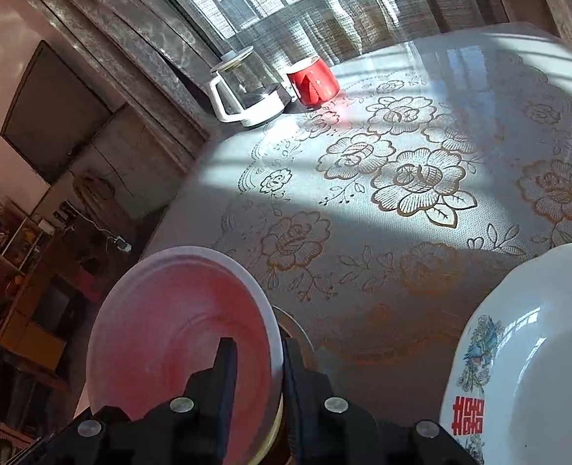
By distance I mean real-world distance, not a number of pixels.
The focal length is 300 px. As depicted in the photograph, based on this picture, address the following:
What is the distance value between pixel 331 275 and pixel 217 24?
41.87 inches

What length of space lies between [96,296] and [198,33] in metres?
2.14

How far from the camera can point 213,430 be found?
6.5 centimetres

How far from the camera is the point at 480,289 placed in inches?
7.81

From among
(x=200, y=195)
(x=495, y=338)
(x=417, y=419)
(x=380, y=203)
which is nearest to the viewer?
(x=495, y=338)

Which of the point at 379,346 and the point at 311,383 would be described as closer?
the point at 311,383

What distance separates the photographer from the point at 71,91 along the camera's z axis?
1143mm

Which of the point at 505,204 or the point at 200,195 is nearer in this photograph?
the point at 505,204

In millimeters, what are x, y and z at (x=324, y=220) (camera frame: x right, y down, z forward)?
(44, -13, 343)

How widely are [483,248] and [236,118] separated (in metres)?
0.56

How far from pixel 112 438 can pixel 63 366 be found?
2894 mm

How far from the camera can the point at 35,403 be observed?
1586mm

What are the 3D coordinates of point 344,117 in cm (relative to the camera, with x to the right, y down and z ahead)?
(10.3, -19.9, 49.2)

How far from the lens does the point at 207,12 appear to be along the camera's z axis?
34.50 inches

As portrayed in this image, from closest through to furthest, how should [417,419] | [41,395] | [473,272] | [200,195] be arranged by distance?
[417,419], [473,272], [200,195], [41,395]

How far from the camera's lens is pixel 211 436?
63mm

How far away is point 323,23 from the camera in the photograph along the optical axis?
0.88 metres

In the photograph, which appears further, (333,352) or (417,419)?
(333,352)

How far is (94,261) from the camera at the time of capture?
1.98 metres

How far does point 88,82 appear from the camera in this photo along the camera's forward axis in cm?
110.9

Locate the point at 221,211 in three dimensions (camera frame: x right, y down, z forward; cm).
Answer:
(-10.3, -3.6, 48.6)

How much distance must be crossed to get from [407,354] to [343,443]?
160mm

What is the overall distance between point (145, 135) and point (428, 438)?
1.60 m
